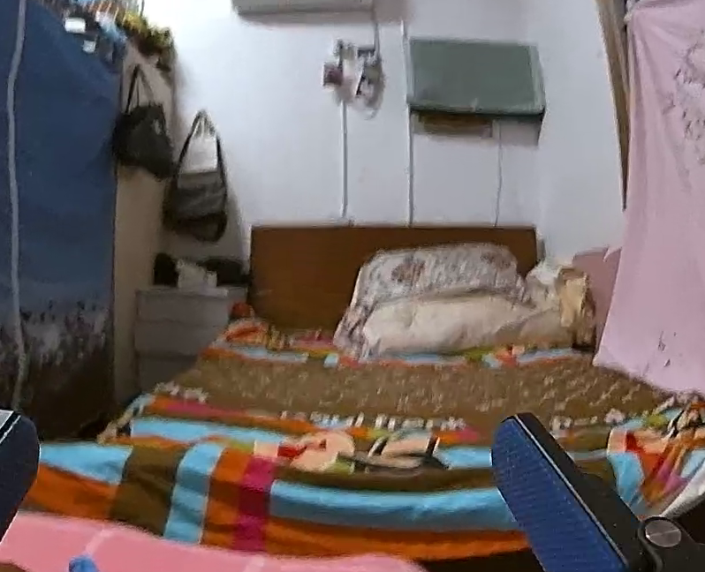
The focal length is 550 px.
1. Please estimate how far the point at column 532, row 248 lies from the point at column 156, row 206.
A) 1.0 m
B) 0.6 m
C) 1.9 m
C
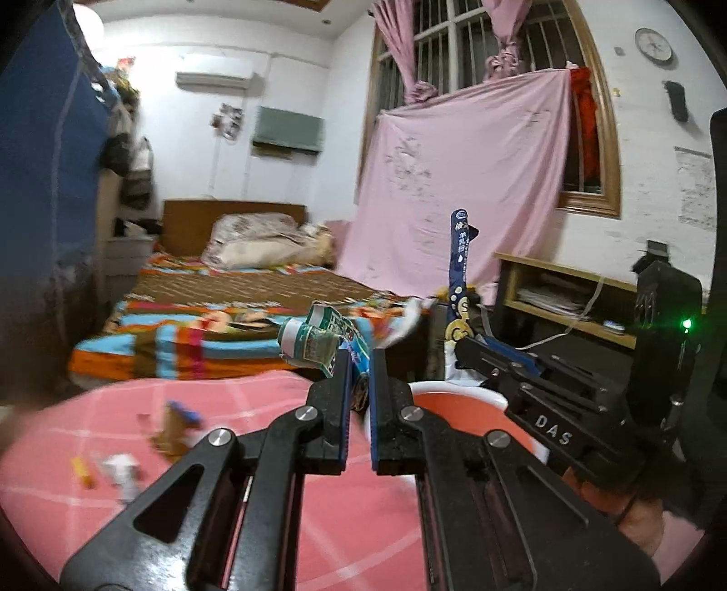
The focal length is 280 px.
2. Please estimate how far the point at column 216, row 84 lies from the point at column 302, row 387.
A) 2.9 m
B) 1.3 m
A
